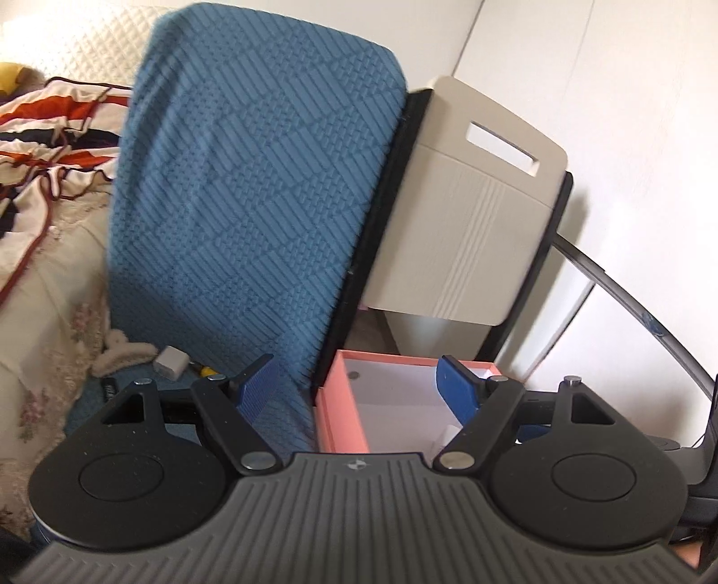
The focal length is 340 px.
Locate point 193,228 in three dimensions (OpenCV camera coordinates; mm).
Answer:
(-232, -76, 421)

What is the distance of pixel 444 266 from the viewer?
0.519 meters

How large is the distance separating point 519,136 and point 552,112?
44.2 cm

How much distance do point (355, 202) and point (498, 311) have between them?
35.5 centimetres

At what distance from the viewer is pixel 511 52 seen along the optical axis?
904 mm

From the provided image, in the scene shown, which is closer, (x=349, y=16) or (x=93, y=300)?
(x=93, y=300)

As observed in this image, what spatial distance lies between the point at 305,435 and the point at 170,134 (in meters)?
0.459

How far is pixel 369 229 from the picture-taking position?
453mm

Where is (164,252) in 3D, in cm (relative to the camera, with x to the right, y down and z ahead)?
(-28.6, -4.5, 42.8)

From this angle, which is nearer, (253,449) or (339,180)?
(253,449)

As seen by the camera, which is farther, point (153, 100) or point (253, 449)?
point (153, 100)

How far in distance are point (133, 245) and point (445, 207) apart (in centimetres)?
46.9

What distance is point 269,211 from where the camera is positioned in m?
0.414

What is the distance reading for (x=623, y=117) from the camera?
1.626 feet

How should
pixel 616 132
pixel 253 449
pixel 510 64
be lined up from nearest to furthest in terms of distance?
pixel 253 449 < pixel 616 132 < pixel 510 64

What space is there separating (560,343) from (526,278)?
17.3cm

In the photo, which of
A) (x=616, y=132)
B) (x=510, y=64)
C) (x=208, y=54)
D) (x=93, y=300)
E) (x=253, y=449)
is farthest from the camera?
(x=510, y=64)

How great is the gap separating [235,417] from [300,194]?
366 millimetres

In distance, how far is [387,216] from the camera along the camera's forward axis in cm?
44.9

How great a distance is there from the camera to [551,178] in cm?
50.3

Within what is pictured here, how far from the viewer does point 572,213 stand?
64.0 cm

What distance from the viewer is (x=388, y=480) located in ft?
0.182

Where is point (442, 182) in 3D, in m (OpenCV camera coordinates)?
(0.118, -0.145, 0.455)
